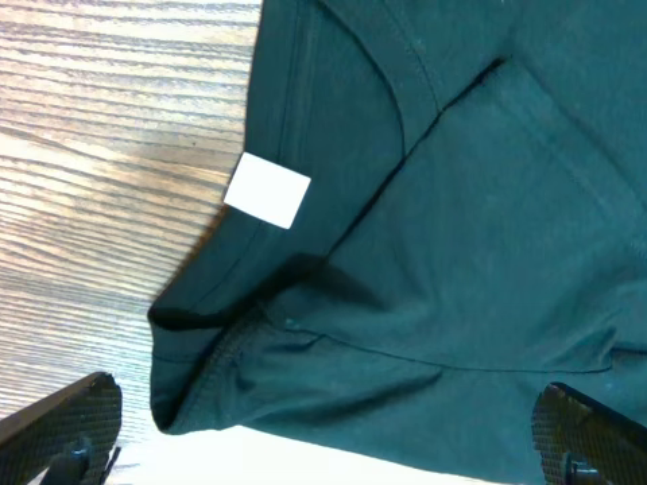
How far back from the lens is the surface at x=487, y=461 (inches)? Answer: 10.8 inches, roughly.
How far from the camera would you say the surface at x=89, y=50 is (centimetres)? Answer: 19.5 centimetres or so.
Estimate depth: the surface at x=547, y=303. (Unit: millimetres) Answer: Close to 246 millimetres.
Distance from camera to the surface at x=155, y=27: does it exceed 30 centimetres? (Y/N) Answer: N
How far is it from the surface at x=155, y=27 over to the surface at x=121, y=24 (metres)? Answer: I get 0.014 metres.
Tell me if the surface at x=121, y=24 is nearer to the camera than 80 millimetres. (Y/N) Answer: N
